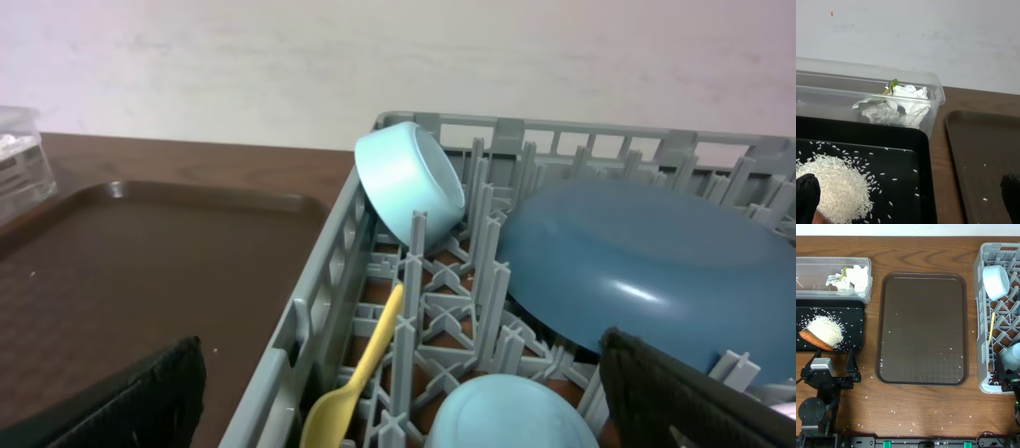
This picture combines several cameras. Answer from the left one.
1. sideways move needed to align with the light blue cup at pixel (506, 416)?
right: 1.5 inches
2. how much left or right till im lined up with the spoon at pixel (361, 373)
left: 0.8 inches
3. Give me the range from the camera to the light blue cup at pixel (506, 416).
about 5.5 inches
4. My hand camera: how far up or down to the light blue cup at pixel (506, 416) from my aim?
down: 1.9 inches
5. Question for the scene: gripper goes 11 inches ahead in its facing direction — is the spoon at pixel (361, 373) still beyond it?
nope
